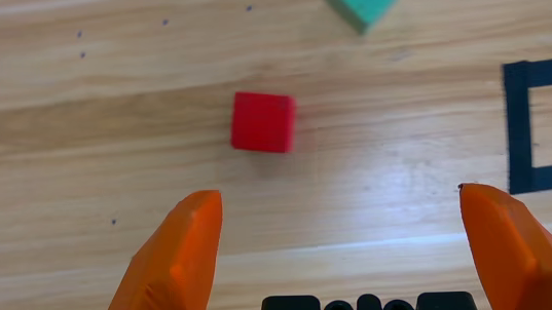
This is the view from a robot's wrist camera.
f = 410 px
Operator: How wide do my fingers need to spread to hold the red cube?
Robot: 1.7 in
